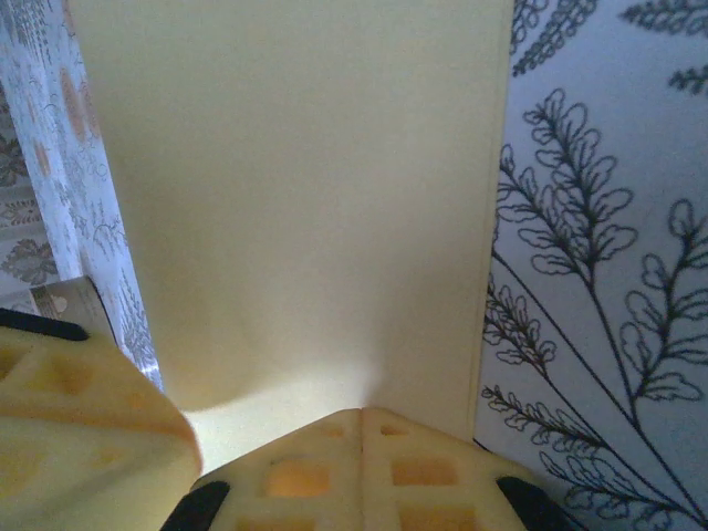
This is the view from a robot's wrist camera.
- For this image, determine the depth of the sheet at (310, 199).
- 8.7 centimetres
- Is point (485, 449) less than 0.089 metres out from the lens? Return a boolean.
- true
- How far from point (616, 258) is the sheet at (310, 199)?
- 5.6 centimetres
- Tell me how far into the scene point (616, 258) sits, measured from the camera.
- 4.8 centimetres
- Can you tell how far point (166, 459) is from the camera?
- 7.7 centimetres
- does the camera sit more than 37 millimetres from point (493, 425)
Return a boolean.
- true
